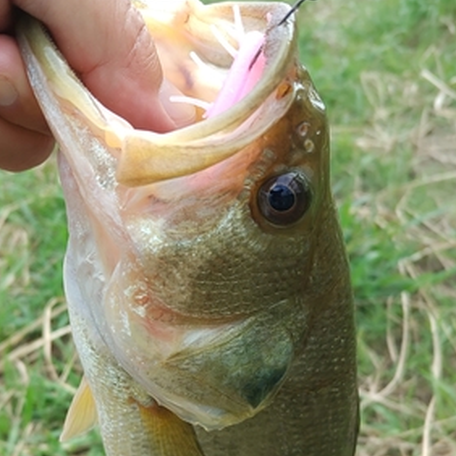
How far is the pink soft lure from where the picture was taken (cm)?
30.1
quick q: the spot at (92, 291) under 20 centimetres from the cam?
No
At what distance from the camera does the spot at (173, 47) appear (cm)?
33.3
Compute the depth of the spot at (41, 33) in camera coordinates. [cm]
30.5
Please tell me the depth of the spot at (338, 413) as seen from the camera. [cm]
34.8
